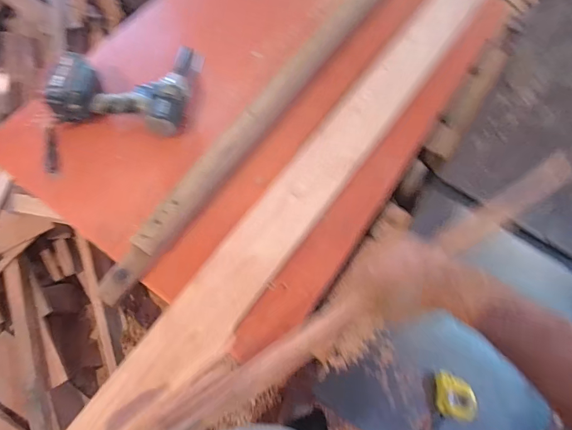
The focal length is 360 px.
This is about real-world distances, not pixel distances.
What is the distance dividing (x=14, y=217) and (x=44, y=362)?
18.97 inches

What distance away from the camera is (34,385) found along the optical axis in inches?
42.47

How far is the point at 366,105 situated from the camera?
2.463 ft

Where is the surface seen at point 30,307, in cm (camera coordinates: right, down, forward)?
(-84.5, 30.5, 111.3)

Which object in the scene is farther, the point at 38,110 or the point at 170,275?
the point at 38,110

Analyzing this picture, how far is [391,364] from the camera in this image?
25.78 inches

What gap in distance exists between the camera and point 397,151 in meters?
0.74

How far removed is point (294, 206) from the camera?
2.148ft

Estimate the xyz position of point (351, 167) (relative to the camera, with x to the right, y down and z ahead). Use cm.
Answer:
(11.6, -8.9, 69.5)

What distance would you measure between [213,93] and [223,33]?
16.0 cm

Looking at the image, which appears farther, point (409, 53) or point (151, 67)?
point (409, 53)

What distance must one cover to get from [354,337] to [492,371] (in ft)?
0.75

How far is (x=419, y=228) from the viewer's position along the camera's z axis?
763 mm

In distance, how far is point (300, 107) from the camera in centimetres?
74.1

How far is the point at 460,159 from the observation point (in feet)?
2.82

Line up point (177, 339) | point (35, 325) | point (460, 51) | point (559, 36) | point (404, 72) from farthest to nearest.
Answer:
point (35, 325) → point (559, 36) → point (460, 51) → point (404, 72) → point (177, 339)

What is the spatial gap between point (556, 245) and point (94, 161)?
915 millimetres

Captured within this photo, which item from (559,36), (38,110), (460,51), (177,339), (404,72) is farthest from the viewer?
(559,36)

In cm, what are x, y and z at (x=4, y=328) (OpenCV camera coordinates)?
(-91.1, 36.7, 108.0)

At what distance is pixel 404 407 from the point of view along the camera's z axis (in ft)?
2.08

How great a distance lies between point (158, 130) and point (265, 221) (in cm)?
28.5

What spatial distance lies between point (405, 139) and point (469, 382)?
1.472 feet
